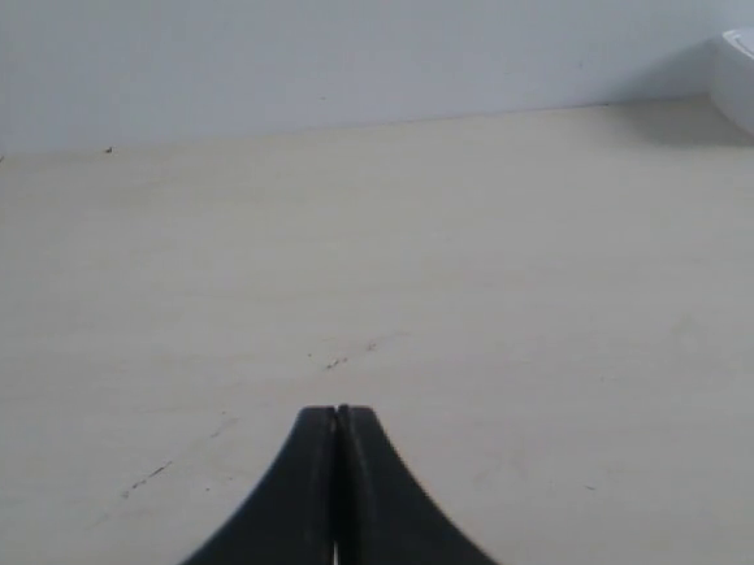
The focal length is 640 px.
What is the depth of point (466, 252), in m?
0.465
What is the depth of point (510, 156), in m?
0.585
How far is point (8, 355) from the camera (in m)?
0.421
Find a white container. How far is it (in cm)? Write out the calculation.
Position in the image: (742, 77)
Opposite edges: (731, 30), (731, 121)
Apparent size = 121 - 30 = 91 px
Physical size ≈ 8.5 cm
Distance = focal length * physical size / apparent size = 640 * 8.5 / 91 = 59.8 cm
